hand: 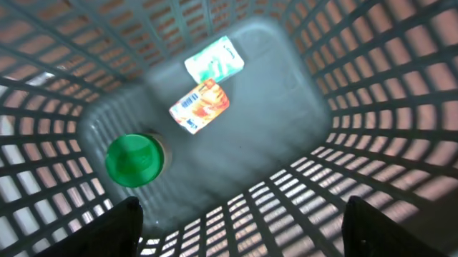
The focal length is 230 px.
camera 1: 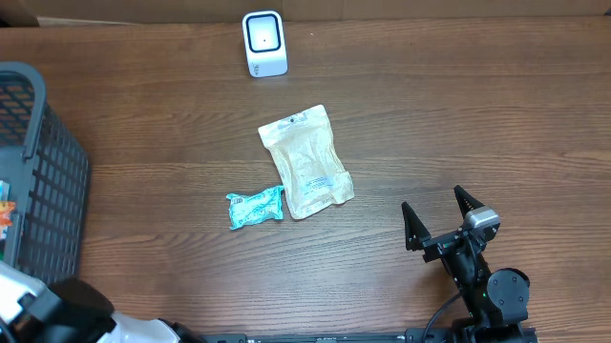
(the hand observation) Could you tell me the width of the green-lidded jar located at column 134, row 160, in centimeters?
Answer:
6.8 centimetres
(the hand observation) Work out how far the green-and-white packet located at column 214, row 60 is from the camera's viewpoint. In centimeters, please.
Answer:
33.8 centimetres
